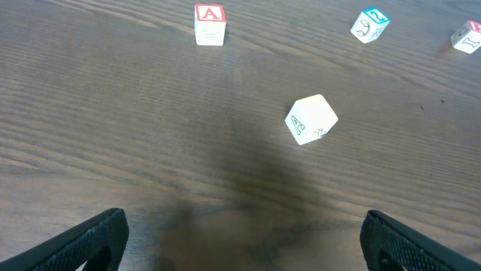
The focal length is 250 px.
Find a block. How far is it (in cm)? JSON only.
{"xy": [311, 119], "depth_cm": 20.5}
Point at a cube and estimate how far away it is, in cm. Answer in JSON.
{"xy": [209, 16], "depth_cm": 25.2}
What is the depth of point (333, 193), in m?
0.21
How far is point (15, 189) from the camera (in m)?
0.17
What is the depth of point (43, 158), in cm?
18.0
